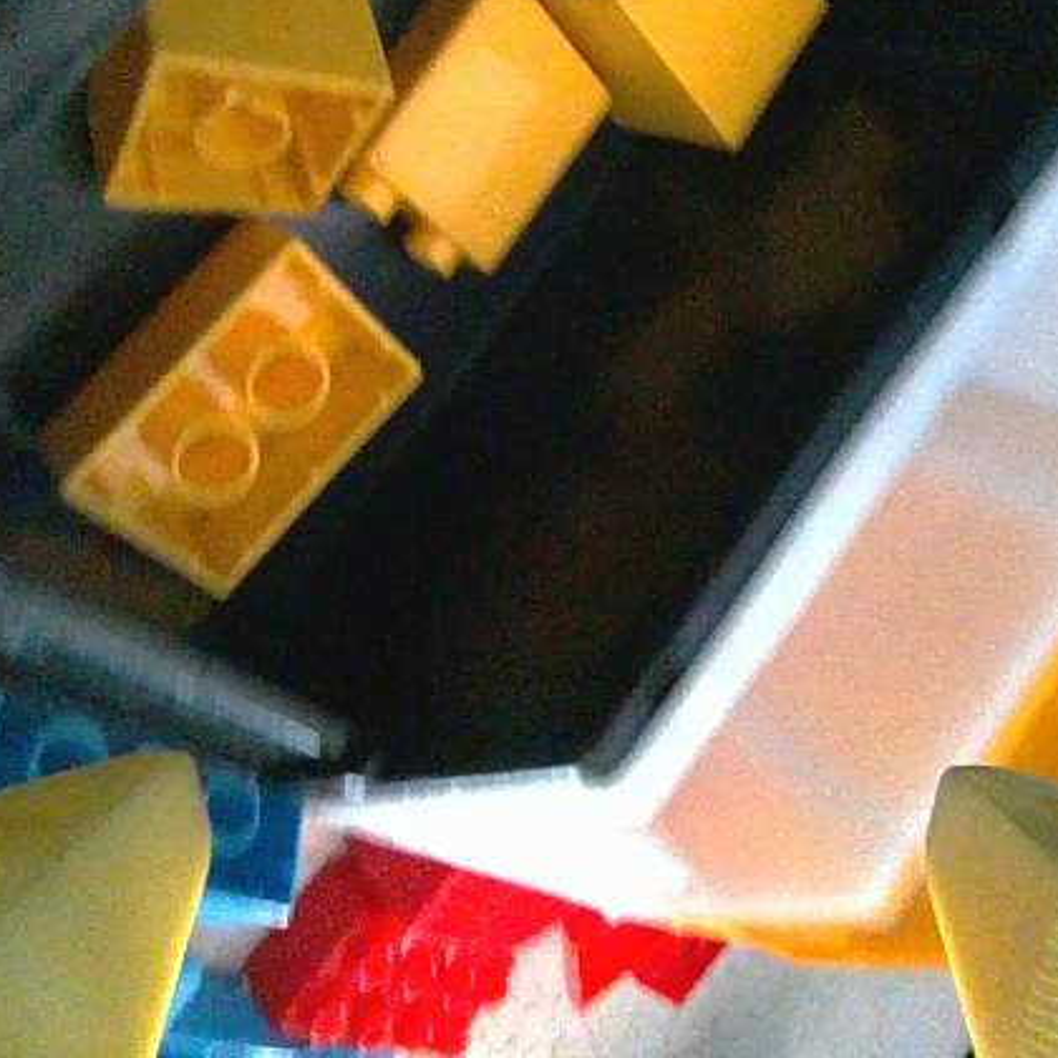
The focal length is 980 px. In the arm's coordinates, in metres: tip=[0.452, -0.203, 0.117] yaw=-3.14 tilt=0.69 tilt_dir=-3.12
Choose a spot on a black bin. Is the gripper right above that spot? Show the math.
Black bin: at (754, 351)
Where the gripper would land: (239, 499)
Error right in the picture ~ 0.082 m
Error up in the picture ~ 0.013 m
Picture right, in the arm's axes = (cos(yaw), sin(yaw)) = (cos(-3.14), sin(-3.14)) = (-1.000, -0.002)
Picture up, in the arm's axes = (-sin(yaw), cos(yaw)) = (0.002, -1.000)
Move = error right * picture right + error up * picture up = 0.082 * (-1.000, -0.002) + 0.013 * (0.002, -1.000) = (-0.082, -0.013) m
New position = tip + move = (0.452, -0.203) + (-0.082, -0.013) = (0.370, -0.216) m
Distance to move = sqrt((-0.082)**2 + (-0.013)**2) = 0.083 m
Lined up (within 0.02 m)? 0.083 >= 0.02, so no
